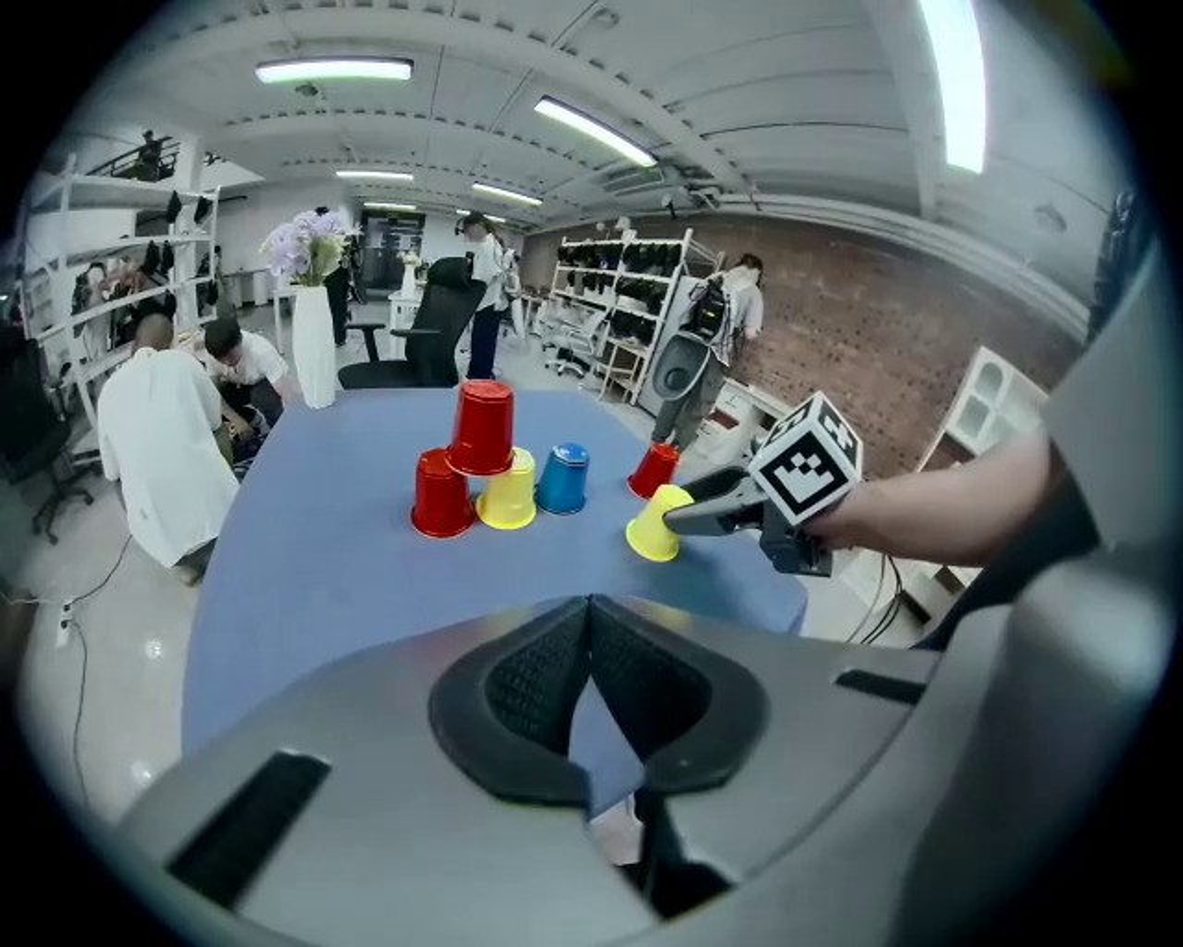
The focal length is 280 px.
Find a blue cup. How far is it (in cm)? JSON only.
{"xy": [561, 494], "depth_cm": 34.8}
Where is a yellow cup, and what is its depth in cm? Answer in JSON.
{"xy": [647, 533], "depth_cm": 32.8}
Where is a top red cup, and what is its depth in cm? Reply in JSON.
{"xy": [658, 461], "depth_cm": 41.5}
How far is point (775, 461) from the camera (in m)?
0.19
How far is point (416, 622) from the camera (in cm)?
19.7
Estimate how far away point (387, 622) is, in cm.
18.6
